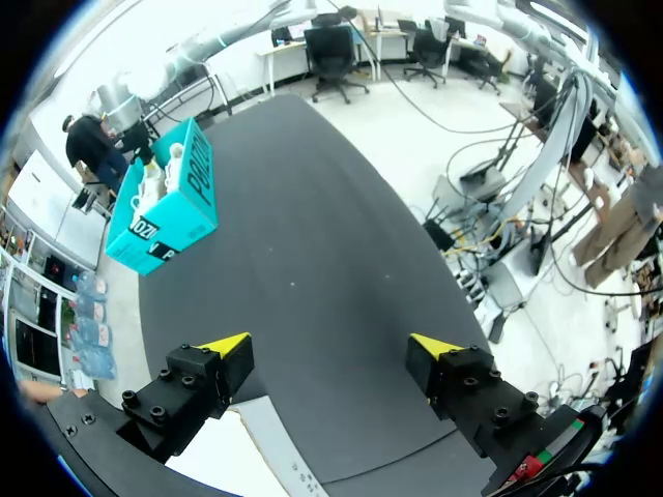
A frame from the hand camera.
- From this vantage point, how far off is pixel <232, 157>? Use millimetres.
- 581 millimetres.
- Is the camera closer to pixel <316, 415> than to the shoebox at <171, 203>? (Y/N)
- Y.
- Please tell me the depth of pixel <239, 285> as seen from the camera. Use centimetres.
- 40.1 centimetres.
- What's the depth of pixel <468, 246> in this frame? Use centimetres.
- 97.3 centimetres.
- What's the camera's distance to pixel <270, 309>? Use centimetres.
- 37.3 centimetres.
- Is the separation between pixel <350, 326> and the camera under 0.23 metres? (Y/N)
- N.
